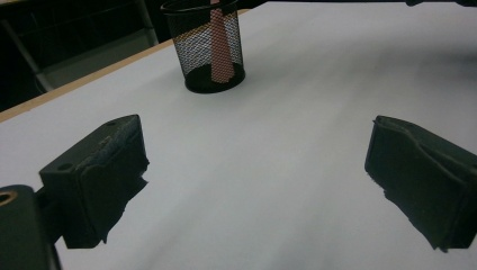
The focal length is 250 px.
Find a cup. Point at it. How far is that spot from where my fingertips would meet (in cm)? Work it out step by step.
Where the fingertips would meet: pixel (260, 139), depth ≈ 11.2 cm
Cup: pixel (208, 51), depth ≈ 28.3 cm
Ahead = object depth - fingertip depth = 28.3 - 11.2 = 17.1 cm
Right of the fingertips ≈ -4.4 cm
Down from the fingertips ≈ -9.9 cm
Straight-line distance = sqrt(ahead^2 + right^2 + down^2) = sqrt(17.1^2 + (-4.4)^2 + (-9.9)^2) = 20.2 cm
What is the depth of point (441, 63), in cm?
30.9
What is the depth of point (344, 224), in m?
0.155
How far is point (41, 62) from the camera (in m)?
1.397
